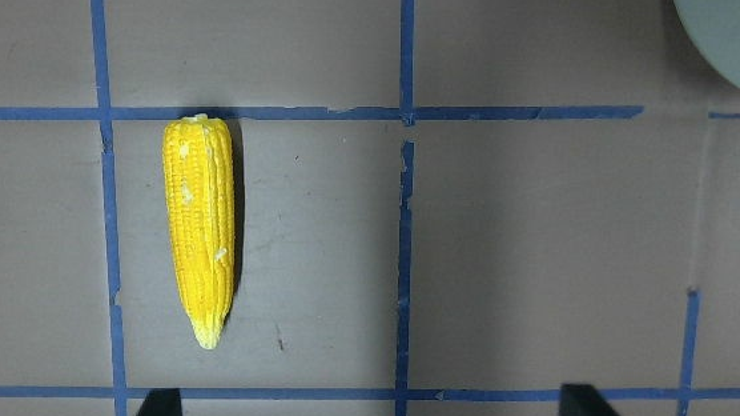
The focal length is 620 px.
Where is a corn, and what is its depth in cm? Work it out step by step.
Position in the image: (201, 231)
Edges: (196, 115), (206, 348)
Size in pixels = √((206 - 196)² + (348 - 115)²) = 233 px
True size ≈ 16.1 cm
Depth = focal length × true size / size in pixels = 620 × 16.1 / 233 = 42.8 cm
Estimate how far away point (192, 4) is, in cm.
40.6
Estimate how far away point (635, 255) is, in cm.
44.0
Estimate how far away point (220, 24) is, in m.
0.409
